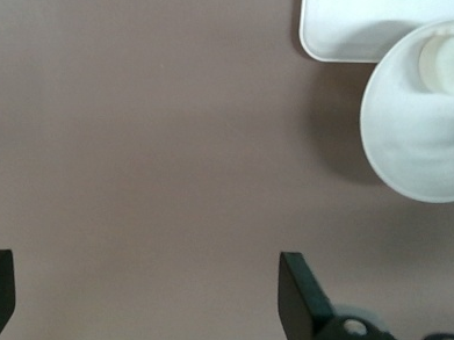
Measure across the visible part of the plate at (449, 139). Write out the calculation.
True size: about 21.2 cm
Opposite edges: (451, 20), (451, 201)
Apparent size = 201 - 20 = 181 px
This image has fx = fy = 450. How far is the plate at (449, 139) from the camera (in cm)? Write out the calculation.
Depth = focal length * true size / apparent size = 450 * 21.2 / 181 = 52.7 cm
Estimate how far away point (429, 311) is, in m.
0.618
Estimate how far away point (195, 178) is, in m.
0.545
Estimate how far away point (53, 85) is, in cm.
50.6
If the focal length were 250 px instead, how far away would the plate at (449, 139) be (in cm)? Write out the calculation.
Depth = focal length * true size / apparent size = 250 * 21.2 / 181 = 29.3 cm
